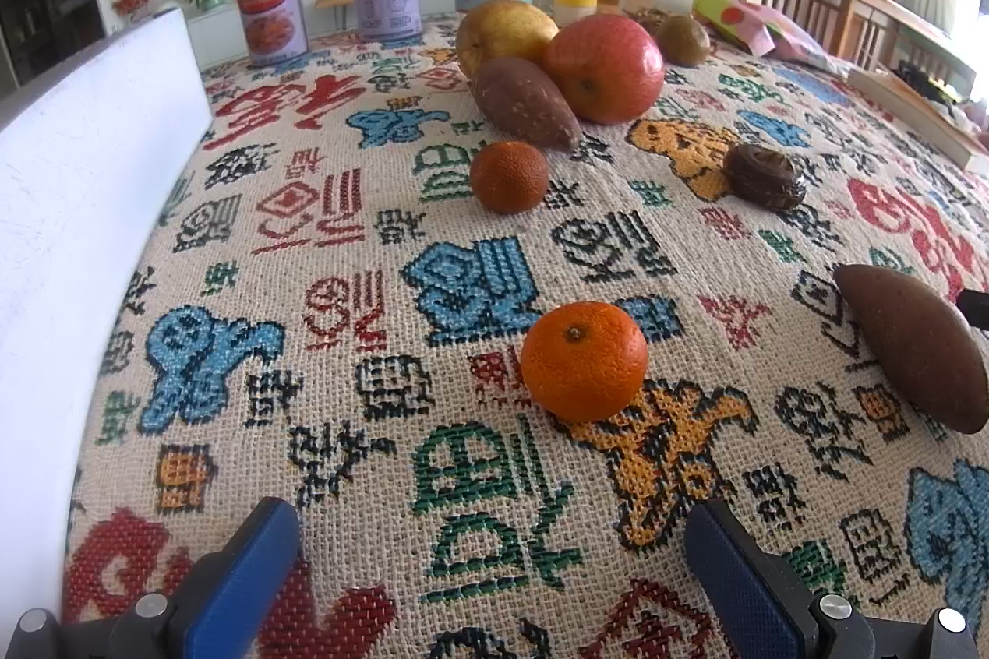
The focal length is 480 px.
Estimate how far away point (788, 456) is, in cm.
12.0
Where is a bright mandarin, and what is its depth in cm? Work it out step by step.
Pixel: (584, 361)
Edge pixels: (529, 389), (641, 333)
Span in pixels = √((641 − 529)² + (389 − 333)²) = 125 px
True span ≈ 3.3 cm
Depth = focal length × true span ÷ span in pixels = 480 × 3.3 ÷ 125 = 12.7 cm
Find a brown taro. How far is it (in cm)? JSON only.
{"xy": [764, 175], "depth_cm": 18.5}
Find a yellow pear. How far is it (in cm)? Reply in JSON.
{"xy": [503, 29], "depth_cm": 22.9}
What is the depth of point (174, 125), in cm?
21.9
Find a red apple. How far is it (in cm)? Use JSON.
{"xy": [604, 68], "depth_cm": 20.5}
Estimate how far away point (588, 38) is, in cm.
20.2
